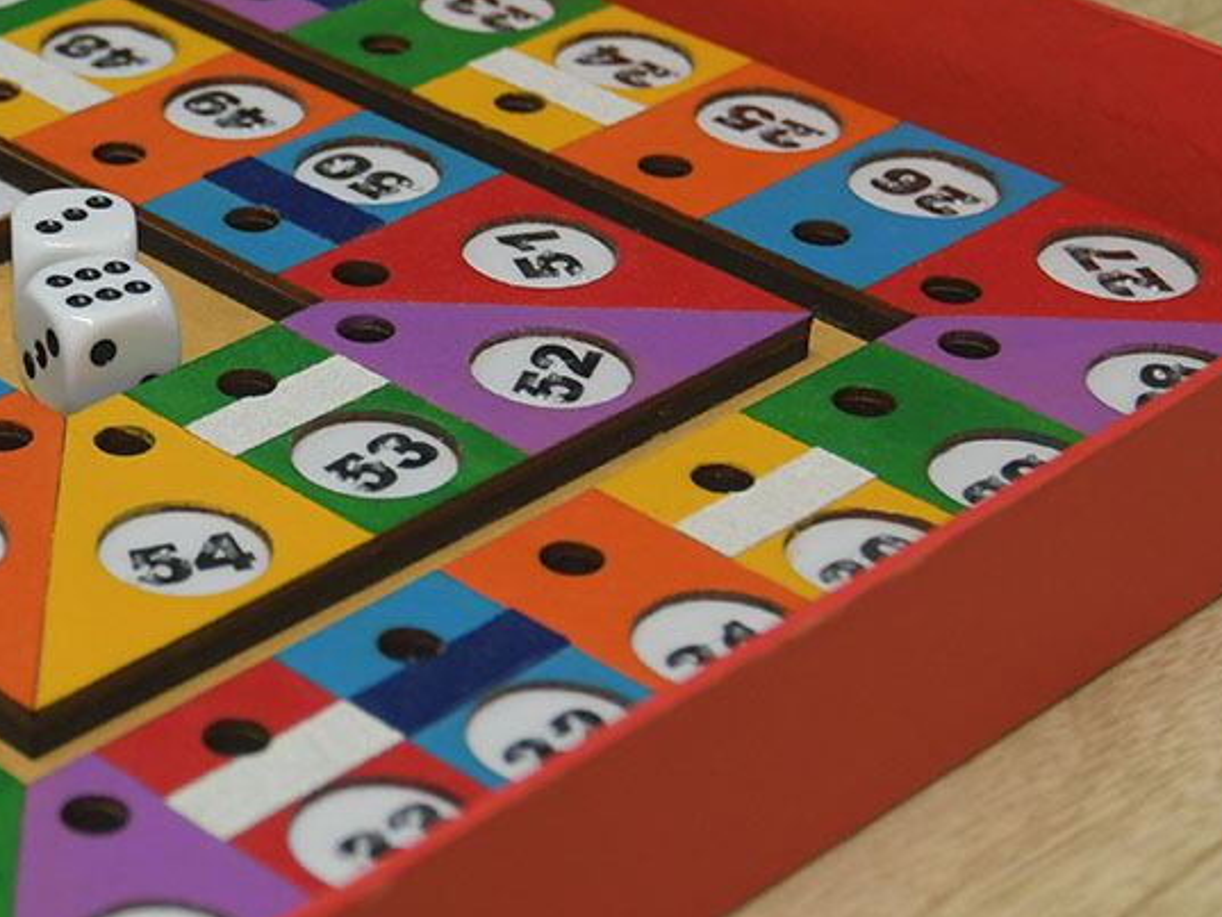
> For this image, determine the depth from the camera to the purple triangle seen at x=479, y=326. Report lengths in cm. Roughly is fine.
66 centimeters
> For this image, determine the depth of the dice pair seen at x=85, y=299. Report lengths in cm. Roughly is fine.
64 centimeters
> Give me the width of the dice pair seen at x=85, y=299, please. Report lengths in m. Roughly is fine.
0.02 meters
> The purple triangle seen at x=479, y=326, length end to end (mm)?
68 millimeters
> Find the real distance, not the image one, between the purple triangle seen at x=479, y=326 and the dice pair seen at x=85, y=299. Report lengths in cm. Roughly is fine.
6 centimeters
